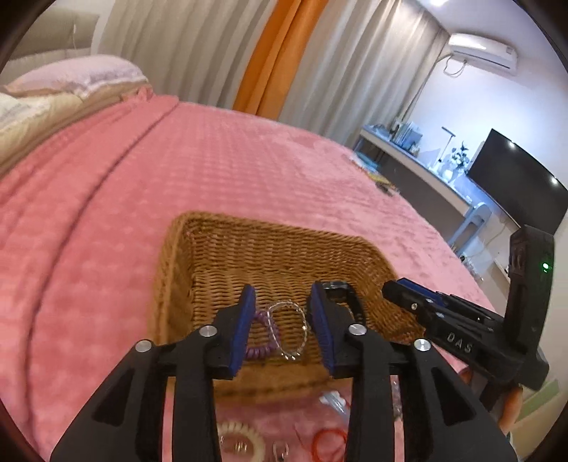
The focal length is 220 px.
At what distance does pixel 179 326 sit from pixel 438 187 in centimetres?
161.7

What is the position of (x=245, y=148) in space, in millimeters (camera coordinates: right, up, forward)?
(-119, 268, 629)

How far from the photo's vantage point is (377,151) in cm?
217.5

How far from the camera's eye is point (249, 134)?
0.78 meters

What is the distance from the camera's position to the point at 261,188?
0.45 m

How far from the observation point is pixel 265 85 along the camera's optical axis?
148.7 centimetres

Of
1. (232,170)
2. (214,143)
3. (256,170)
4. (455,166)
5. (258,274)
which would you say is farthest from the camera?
(455,166)

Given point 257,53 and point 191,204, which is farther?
point 257,53

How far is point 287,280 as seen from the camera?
273 mm

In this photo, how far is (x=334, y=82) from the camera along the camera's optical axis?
160.2 centimetres

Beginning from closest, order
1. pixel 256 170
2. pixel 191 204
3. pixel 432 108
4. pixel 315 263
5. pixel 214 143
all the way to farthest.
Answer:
pixel 315 263 < pixel 191 204 < pixel 256 170 < pixel 214 143 < pixel 432 108

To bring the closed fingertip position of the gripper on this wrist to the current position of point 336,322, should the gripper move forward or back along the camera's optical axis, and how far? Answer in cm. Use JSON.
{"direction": "back", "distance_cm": 4.4}

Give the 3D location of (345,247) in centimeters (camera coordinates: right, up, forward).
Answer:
(8.8, -1.8, 30.6)

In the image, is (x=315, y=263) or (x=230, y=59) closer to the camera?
(x=315, y=263)

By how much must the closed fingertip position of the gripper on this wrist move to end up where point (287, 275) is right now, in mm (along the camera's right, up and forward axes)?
(5, -18, 151)

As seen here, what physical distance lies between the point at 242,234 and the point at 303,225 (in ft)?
0.54

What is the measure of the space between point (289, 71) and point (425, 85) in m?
1.59

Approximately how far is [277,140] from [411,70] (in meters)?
2.11

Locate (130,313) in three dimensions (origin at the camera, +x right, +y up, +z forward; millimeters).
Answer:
(-149, -76, 165)

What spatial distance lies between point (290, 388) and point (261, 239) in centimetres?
17.1

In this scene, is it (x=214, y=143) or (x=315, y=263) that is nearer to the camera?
(x=315, y=263)

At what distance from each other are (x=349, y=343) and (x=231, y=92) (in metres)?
1.89

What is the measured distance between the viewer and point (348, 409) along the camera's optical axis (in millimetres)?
163

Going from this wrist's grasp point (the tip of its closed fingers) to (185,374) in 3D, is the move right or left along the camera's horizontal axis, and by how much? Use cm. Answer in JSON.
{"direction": "left", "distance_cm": 3.1}

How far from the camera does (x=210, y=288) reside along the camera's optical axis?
223 mm

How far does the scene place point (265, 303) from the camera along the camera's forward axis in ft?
0.77

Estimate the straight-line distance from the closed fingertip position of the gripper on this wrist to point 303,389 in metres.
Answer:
0.07
